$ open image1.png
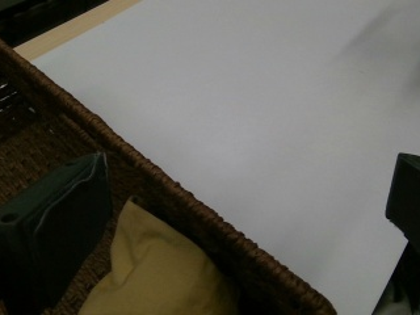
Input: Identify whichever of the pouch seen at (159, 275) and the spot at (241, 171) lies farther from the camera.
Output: The spot at (241, 171).
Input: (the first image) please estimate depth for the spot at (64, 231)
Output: About 6.9 centimeters.
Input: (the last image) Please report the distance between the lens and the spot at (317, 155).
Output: About 27.5 centimeters.
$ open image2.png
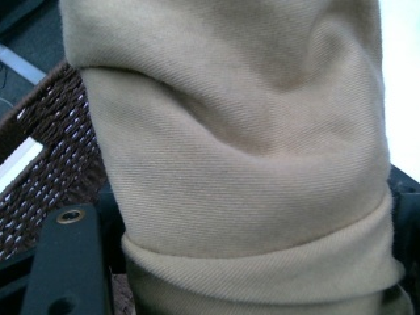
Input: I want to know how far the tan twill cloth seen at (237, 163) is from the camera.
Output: About 6.1 centimeters.
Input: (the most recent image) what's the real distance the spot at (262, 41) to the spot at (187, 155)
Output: About 3.0 centimeters.
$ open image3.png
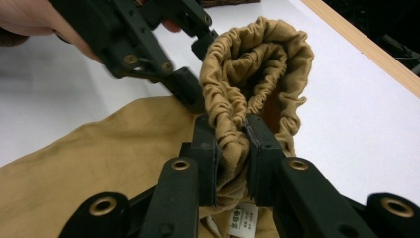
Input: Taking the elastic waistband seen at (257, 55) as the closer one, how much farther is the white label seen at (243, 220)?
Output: About 3.5 centimeters.
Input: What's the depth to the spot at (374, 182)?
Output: About 21.3 centimeters.
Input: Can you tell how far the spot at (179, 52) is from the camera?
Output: About 26.8 centimeters.
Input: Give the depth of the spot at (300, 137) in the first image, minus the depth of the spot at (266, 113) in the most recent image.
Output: 15.8 centimeters.
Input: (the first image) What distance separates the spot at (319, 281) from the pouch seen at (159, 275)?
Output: About 13.6 centimeters.
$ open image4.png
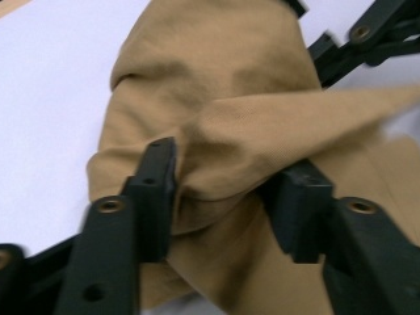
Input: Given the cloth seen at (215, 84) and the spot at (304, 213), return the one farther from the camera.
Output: The cloth seen at (215, 84).
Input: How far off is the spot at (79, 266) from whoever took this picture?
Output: About 4.8 centimeters.
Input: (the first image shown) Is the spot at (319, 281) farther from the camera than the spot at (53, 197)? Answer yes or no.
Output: Yes.
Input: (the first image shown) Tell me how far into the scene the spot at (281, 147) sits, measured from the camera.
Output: About 28.5 centimeters.
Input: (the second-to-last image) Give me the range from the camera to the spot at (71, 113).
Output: About 20.0 centimeters.
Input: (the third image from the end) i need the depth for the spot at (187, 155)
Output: About 6.2 centimeters.
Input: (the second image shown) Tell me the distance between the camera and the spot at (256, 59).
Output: About 6.3 centimeters.
